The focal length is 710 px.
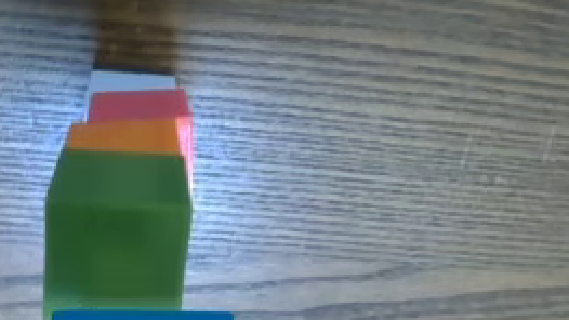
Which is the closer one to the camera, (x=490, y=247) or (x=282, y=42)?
(x=282, y=42)

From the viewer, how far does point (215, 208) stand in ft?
0.780

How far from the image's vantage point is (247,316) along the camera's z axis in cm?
25.4

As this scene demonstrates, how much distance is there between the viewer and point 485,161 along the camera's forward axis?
0.250 m

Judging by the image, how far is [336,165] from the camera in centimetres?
24.1

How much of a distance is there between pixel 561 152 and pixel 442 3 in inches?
2.62

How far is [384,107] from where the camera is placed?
0.779 feet

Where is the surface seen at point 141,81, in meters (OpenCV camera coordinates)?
(-0.044, -0.024, 0.215)

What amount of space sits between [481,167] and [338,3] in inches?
2.93

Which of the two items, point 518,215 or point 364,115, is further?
point 518,215

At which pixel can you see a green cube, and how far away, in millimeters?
(117, 236), 128 millimeters

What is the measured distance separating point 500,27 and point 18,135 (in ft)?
0.501

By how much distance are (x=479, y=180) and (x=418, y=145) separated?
25 mm

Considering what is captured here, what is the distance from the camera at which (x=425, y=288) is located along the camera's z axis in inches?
10.36

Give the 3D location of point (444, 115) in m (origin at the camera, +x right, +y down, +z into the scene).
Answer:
(0.049, -0.014, 0.242)

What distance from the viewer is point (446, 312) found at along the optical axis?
0.879 ft

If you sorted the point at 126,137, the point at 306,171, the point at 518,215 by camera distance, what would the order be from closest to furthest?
the point at 126,137
the point at 306,171
the point at 518,215

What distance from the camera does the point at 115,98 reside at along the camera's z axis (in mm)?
187
